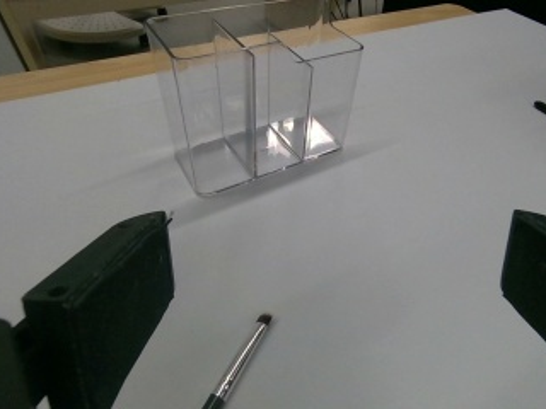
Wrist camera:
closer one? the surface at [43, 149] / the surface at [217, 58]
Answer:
the surface at [217, 58]
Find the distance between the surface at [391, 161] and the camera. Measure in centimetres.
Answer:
approximately 29.6 centimeters
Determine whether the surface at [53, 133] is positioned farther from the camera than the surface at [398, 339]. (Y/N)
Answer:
Y
